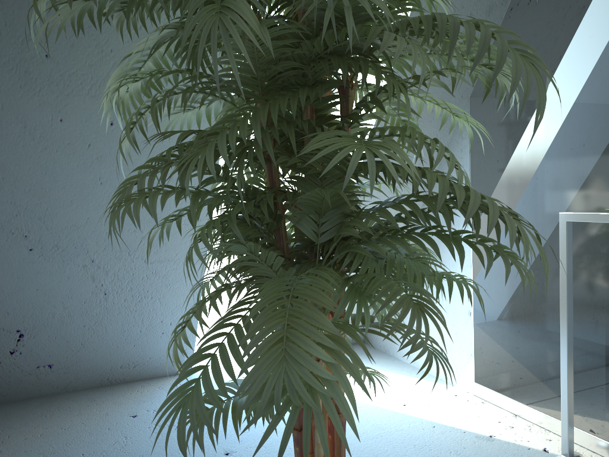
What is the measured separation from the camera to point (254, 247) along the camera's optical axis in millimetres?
922

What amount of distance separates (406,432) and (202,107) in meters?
1.51

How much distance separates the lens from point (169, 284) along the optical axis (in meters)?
2.45

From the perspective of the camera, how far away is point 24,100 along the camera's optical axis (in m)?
1.71

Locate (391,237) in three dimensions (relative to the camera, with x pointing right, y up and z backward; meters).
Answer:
(0.15, -0.02, -0.94)

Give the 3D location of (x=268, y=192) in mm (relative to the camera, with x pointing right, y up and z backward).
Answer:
(-74, 74, -1081)

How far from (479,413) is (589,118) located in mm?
1262

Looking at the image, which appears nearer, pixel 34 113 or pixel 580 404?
pixel 34 113

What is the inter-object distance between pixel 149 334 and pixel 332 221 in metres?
1.88

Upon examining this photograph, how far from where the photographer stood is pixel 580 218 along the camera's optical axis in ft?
5.68

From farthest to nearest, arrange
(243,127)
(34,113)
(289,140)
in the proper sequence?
(34,113) > (289,140) > (243,127)

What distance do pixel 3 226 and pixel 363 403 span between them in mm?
1666

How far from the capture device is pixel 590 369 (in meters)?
1.88

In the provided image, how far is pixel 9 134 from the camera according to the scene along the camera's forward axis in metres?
1.76

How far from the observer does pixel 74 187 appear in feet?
6.46

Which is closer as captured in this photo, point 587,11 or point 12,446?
point 587,11

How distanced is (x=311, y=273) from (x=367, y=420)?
1426mm

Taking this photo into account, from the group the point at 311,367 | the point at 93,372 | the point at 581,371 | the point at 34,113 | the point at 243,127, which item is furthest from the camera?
the point at 93,372

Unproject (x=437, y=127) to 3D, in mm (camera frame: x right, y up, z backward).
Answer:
(609, 462, -2417)

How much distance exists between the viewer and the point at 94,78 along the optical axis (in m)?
1.74

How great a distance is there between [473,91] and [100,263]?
5.84ft

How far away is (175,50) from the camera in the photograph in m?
1.18

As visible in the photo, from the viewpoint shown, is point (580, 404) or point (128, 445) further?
point (128, 445)
